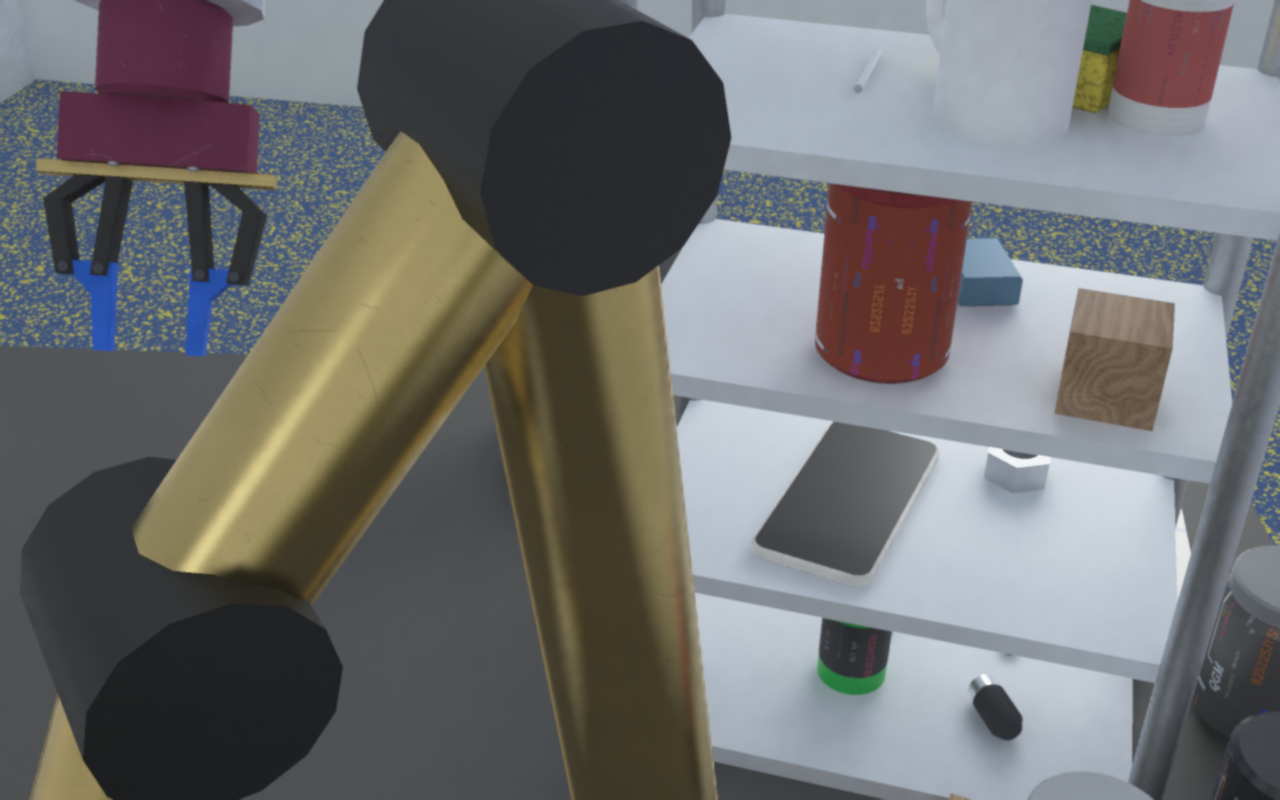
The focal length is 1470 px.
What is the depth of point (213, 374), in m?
1.32
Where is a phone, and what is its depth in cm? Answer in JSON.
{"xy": [846, 503], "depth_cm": 90.9}
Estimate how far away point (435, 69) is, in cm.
36.4
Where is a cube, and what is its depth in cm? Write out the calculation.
Location: (1116, 359)
Opposite edges: (1105, 422), (1128, 296)
Size in pixels = √((1128 − 1105)² + (422 − 296)²) = 128 px
Real size ≈ 6.7 cm
Depth = focal length × real size ÷ size in pixels = 1470 × 6.7 ÷ 128 = 76.9 cm
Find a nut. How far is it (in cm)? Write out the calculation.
Location: (1016, 470)
Opposite edges: (985, 467), (1046, 477)
Size in pixels = √((1046 − 985)² + (477 − 467)²) = 62 px
Real size ≈ 3.8 cm
Depth = focal length × real size ÷ size in pixels = 1470 × 3.8 ÷ 62 = 90.1 cm
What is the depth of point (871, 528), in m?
0.89
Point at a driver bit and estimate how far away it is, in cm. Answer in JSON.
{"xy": [867, 70], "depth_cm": 78.9}
